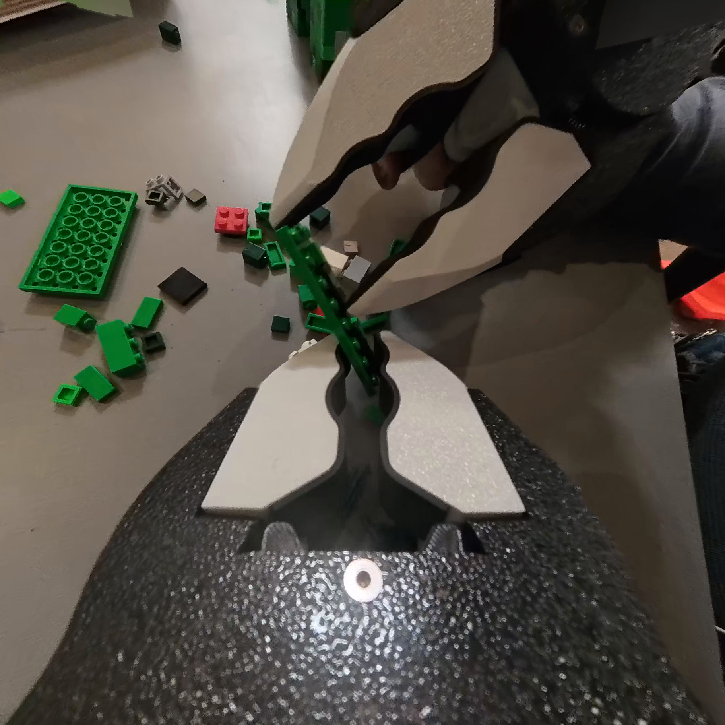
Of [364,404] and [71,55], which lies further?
[71,55]

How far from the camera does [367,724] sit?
3.8 centimetres

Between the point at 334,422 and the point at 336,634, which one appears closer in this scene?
the point at 336,634

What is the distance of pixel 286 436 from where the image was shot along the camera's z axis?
7.9cm

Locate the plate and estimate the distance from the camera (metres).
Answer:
(329, 303), 0.108 metres

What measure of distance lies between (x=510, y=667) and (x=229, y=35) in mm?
373

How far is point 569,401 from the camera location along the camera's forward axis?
0.572 feet

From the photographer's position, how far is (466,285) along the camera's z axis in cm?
19.1

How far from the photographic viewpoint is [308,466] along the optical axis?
0.236ft

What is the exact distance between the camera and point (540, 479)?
2.76 inches

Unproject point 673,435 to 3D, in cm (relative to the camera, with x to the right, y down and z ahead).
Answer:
(17.0, 4.0, 17.7)

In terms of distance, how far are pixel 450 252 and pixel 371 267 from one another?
86 millimetres

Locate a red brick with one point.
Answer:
(231, 220)

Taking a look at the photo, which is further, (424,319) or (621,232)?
(621,232)

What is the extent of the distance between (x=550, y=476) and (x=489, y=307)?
0.135 meters

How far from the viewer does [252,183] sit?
193mm

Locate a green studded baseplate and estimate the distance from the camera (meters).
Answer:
[79,241], 0.153 meters

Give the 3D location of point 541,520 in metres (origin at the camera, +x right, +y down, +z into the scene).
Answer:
(0.035, 0.030, 0.063)

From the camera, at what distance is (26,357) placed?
13.6 cm

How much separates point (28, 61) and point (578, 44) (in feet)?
1.008
